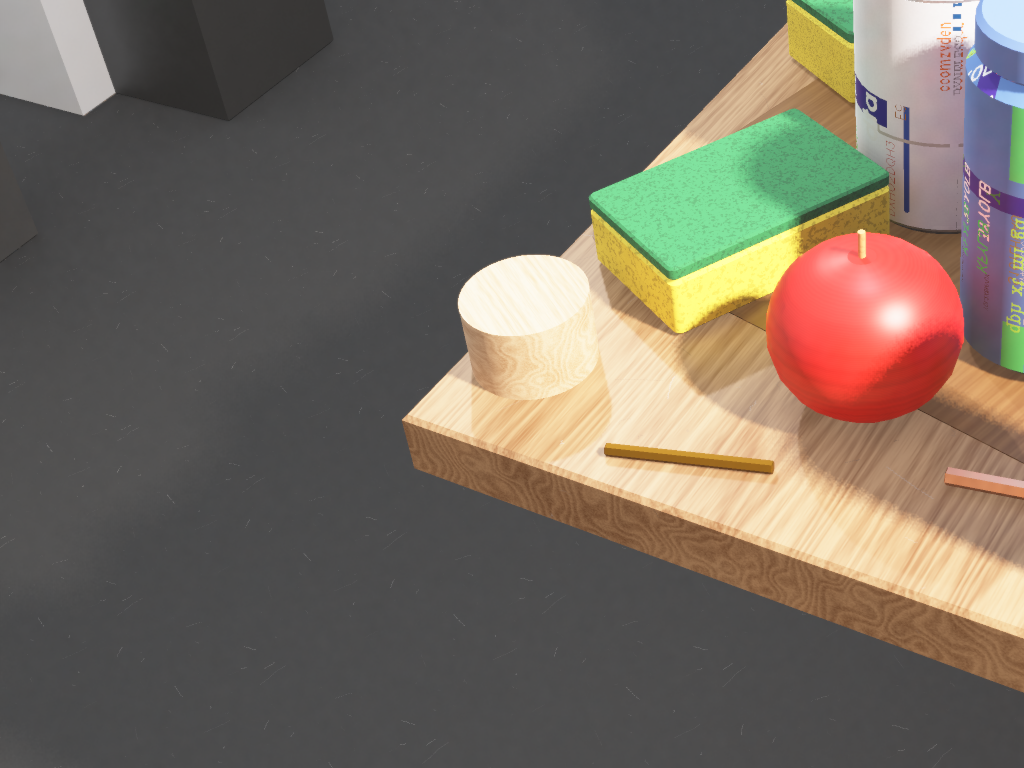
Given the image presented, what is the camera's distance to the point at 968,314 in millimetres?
592

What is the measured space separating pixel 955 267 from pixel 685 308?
0.110 m

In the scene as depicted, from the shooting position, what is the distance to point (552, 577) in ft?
4.704

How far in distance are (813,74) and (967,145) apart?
0.228 m

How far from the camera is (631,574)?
1.422 m

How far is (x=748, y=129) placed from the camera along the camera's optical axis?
2.235 feet

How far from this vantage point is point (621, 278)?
0.665 meters

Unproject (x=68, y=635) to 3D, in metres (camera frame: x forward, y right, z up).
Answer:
(1.471, -0.398, -0.226)

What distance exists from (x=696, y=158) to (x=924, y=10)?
0.114 m

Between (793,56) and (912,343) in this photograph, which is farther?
(793,56)

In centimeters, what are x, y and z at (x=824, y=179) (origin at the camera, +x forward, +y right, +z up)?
(64.5, 12.3, 8.0)

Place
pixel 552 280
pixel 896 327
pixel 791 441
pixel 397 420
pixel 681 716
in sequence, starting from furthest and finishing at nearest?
pixel 397 420 → pixel 681 716 → pixel 552 280 → pixel 791 441 → pixel 896 327

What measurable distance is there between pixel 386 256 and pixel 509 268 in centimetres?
122.4

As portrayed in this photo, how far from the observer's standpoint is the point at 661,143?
1.938m

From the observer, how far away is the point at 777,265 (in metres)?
0.640

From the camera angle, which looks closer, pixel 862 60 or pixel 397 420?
pixel 862 60

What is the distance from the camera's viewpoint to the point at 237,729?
53.47 inches

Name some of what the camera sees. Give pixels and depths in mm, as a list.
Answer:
- sponge [735, 216]: 636 mm
- cylinder [529, 326]: 607 mm
